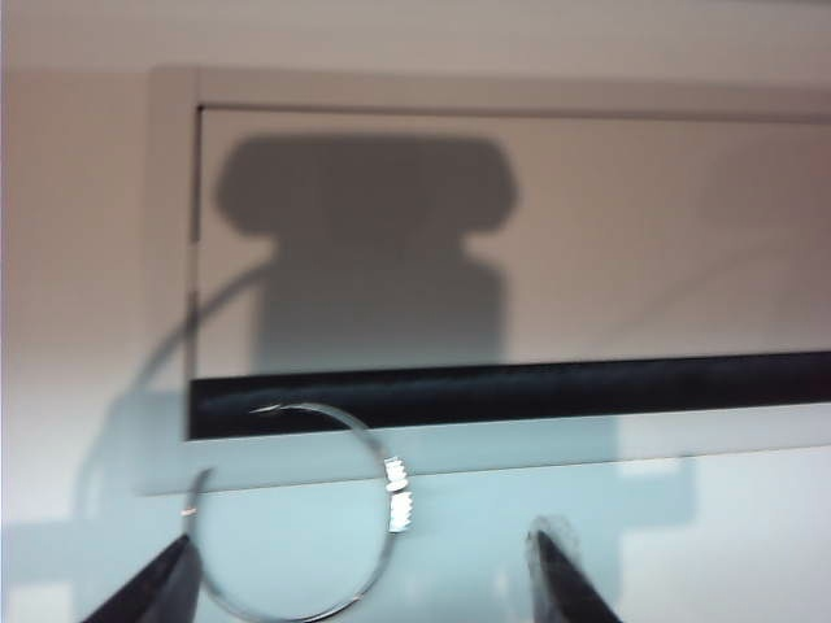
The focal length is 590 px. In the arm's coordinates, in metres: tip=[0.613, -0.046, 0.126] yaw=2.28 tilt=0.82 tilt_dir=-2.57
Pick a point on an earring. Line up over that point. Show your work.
Earring: pixel (301, 513)
Going straight down, the gripper lands at: (357, 507)
Gap right in the image ≈ -0.015 m
Gap up in the image ≈ -0.002 m
Image right, in the arm's axes = (cos(yaw), sin(yaw)) = (cos(2.28), sin(2.28)) = (-0.651, 0.759)
Image up, in the arm's axes = (-sin(yaw), cos(yaw)) = (-0.759, -0.651)
Move = gap right * image right + gap up * image up = -0.015 * (-0.651, 0.759) + (-0.002) * (-0.759, -0.651) = (0.011, -0.010) m
Goal = tip + move = (0.613, -0.046) + (0.011, -0.010) = (0.624, -0.056) m
Distance to move = sqrt(0.011^2 + (-0.010)^2) = 0.015 m
Lined up before the move (within 0.02 m)? 0.015 < 0.02, so yes
